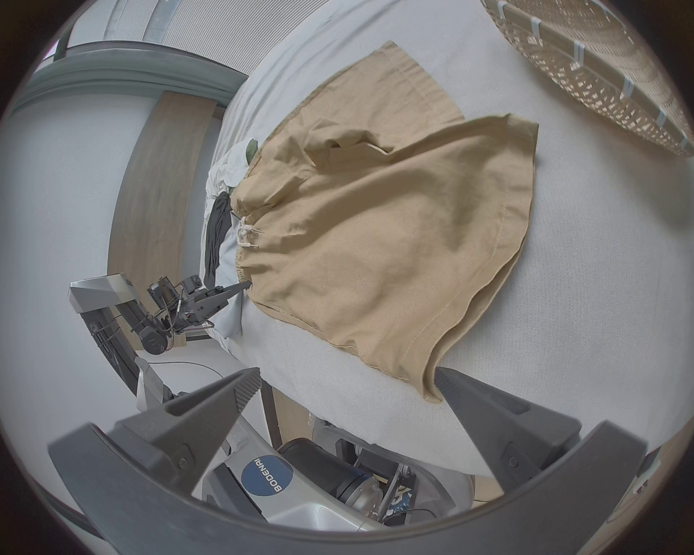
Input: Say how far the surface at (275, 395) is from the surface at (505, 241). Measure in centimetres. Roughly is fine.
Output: Around 149 cm.
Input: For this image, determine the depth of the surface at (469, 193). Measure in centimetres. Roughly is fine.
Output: Around 12 cm.
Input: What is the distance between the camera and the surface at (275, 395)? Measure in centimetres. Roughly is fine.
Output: Around 115 cm.
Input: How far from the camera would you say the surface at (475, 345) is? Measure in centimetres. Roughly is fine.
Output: Around 13 cm.
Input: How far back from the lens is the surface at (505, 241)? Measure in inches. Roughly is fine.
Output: Around 5 in.
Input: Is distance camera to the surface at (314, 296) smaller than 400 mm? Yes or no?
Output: Yes.
